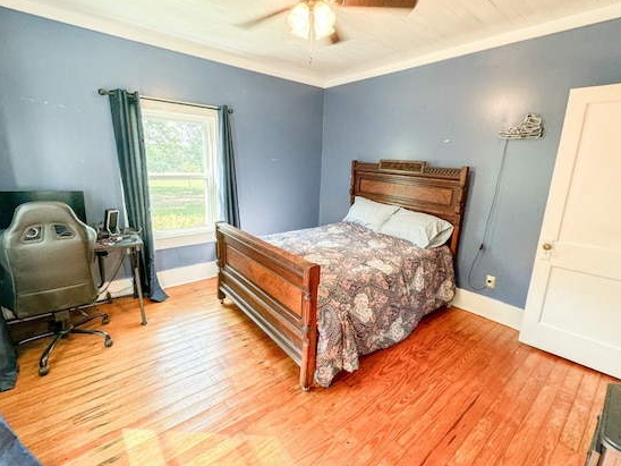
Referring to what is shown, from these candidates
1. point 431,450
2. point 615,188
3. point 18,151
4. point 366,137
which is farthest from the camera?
point 366,137

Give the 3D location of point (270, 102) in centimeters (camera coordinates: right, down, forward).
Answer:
(-52, -168, 365)

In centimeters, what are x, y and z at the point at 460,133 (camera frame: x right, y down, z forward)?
(151, -101, 287)

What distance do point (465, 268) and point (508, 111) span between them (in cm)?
152

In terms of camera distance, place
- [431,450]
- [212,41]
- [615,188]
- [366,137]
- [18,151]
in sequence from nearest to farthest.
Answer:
[431,450] → [615,188] → [18,151] → [212,41] → [366,137]

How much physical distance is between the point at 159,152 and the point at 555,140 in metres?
3.69

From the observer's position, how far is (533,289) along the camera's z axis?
7.91 feet

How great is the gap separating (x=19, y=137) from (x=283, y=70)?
2.76 meters

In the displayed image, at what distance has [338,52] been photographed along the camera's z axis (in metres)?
3.04

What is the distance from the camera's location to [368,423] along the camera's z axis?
1.72 metres

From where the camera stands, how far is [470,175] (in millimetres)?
2844

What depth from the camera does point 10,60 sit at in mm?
2191

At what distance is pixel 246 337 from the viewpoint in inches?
97.6

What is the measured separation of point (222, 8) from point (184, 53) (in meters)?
0.99

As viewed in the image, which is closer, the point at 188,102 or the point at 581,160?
the point at 581,160

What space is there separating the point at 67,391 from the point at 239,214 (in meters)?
2.23

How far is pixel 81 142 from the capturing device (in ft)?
8.45

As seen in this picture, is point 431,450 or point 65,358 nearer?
point 431,450

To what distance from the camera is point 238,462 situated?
1.48 m

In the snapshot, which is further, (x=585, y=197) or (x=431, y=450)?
(x=585, y=197)

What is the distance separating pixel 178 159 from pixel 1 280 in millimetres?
1786

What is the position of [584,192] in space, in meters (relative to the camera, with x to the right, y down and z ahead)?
(1.97, -0.30, 2.07)

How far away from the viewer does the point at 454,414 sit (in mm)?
1791
